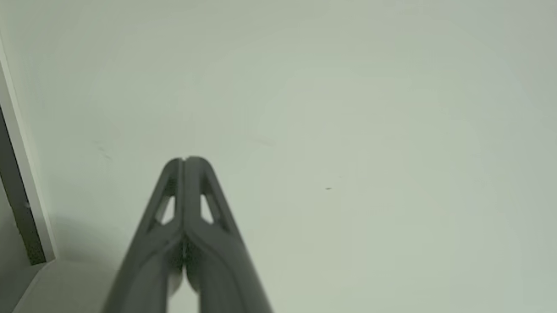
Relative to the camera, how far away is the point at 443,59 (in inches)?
17.28

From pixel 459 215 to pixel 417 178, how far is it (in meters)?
0.076

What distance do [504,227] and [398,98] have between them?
218 mm

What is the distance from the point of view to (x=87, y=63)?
1.447 feet

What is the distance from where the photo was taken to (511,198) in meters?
0.526

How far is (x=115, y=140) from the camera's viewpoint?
487mm

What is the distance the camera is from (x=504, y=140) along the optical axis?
0.489 m

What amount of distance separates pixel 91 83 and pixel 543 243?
0.564 meters

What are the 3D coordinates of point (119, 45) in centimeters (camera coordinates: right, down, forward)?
(-17.2, -12.3, 43.1)

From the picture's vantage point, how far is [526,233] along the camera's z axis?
1.805 ft

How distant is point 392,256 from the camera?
1.802 feet

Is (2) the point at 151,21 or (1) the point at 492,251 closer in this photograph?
(2) the point at 151,21

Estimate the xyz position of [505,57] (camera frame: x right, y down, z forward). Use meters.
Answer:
(0.210, -0.094, 0.444)

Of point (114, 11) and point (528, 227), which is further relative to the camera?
point (528, 227)

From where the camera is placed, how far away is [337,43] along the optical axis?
0.428 m

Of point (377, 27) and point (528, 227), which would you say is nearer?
point (377, 27)

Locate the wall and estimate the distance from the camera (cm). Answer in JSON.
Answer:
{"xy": [399, 91], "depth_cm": 45.2}
